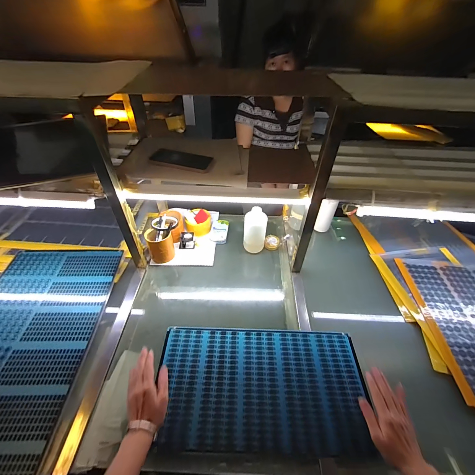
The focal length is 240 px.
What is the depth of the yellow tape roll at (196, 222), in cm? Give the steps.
Opposite edges: (198, 208), (198, 237)
True size ≈ 10.8 cm
Size in the image = 237 - 208 = 29 px
Distance from the camera = focal length · true size / size in the image = 240 · 10.8 / 29 = 89.4 cm
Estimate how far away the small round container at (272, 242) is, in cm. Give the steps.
Opposite edges: (272, 234), (272, 250)
True size ≈ 5.8 cm
Size in the image = 250 - 234 = 16 px
Distance from the camera = focal length · true size / size in the image = 240 · 5.8 / 16 = 87.0 cm
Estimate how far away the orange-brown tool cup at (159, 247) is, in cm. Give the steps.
Opposite edges: (155, 230), (155, 263)
True size ≈ 11.0 cm
Size in the image = 263 - 230 = 33 px
Distance from the camera = focal length · true size / size in the image = 240 · 11.0 / 33 = 80.0 cm
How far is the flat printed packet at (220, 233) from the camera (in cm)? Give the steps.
Opposite edges: (219, 219), (219, 244)
True size ≈ 9.3 cm
Size in the image = 244 - 219 = 25 px
Distance from the camera = focal length · true size / size in the image = 240 · 9.3 / 25 = 89.3 cm
